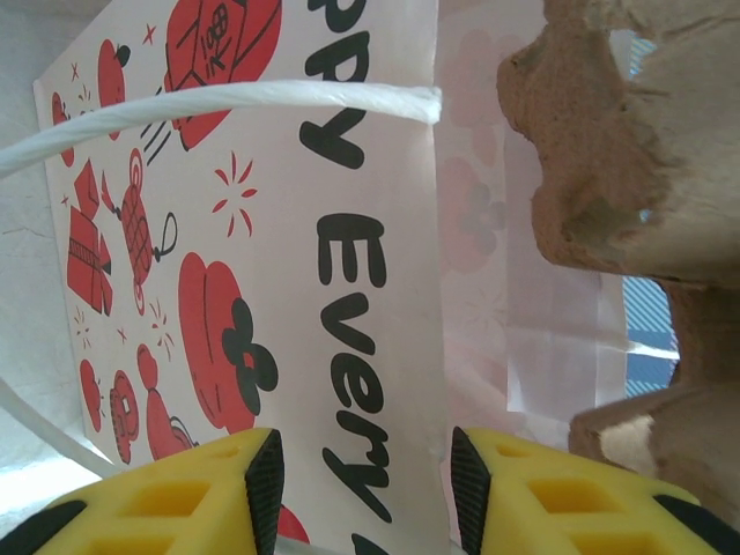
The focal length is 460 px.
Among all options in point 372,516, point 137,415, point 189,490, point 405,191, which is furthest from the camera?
point 137,415

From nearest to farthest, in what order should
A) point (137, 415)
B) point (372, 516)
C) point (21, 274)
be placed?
1. point (372, 516)
2. point (137, 415)
3. point (21, 274)

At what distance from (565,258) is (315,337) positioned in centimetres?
6.8

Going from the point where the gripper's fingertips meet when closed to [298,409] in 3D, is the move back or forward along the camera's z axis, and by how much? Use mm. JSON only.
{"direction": "forward", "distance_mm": 39}

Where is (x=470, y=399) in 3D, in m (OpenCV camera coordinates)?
(0.056, 0.064, 0.240)

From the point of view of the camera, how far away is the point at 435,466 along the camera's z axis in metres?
0.103

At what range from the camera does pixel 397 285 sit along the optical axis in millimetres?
101

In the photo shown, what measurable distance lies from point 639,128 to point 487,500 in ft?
0.240

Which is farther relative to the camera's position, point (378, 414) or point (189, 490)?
point (378, 414)

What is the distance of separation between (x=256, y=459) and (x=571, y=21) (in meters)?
0.110

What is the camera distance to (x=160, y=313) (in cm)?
18.5

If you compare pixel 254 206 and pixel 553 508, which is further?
pixel 254 206

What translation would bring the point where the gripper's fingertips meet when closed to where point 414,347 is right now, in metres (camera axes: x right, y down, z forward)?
(0.011, -0.020, 0.008)

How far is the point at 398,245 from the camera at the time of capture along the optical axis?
3.90 inches

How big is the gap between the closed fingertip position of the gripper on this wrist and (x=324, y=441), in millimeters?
37

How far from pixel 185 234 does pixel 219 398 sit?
6.0cm

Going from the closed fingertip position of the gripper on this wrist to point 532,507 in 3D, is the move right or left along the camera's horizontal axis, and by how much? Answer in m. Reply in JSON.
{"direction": "right", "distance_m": 0.022}

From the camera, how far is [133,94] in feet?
0.573

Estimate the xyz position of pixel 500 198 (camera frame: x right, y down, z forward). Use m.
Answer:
(0.064, -0.038, 0.211)

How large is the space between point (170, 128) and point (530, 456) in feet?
0.481

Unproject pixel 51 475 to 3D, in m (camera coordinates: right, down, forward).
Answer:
(-0.179, 0.113, 0.258)

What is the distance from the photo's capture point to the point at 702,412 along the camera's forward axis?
0.092m

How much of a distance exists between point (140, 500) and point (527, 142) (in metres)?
0.190

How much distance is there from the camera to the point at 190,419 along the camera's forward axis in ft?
0.597

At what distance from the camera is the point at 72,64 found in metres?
0.217

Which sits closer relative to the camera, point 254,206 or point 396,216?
point 396,216

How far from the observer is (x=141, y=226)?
0.184 m
